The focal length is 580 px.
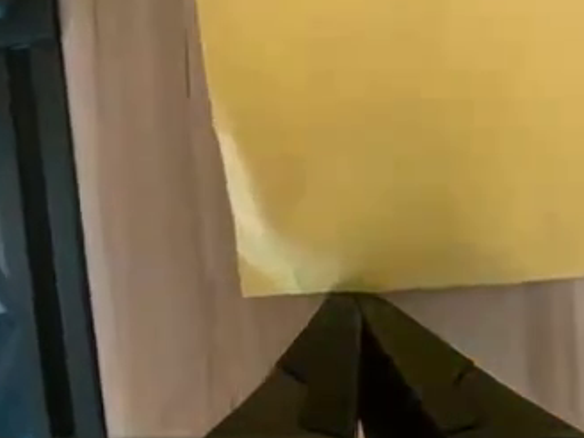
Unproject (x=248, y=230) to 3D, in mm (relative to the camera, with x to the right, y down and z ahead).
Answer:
(-8, 2, 109)

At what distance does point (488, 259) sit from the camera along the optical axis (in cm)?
9.9

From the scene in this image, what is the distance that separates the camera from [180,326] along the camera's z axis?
0.114m

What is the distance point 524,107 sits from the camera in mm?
96

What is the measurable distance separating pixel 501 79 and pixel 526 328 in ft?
0.140

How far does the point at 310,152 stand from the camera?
0.105 meters

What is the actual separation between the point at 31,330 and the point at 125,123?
4.8 centimetres

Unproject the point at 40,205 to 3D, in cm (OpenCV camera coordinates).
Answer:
(-5.2, -0.3, 12.0)

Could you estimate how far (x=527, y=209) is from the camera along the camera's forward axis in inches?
3.80

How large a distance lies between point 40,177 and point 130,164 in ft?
0.069

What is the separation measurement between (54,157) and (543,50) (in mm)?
94

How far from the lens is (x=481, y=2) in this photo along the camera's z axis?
3.80 inches

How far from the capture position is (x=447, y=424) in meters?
0.061

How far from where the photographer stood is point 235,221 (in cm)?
10.9

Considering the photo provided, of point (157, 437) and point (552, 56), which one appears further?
point (157, 437)

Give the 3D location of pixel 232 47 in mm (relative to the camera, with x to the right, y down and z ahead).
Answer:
(-11, -32, 107)

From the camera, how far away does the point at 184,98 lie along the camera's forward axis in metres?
0.110

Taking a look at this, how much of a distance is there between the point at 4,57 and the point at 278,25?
58mm

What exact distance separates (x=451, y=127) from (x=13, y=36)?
0.088 metres

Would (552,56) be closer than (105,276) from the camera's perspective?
Yes
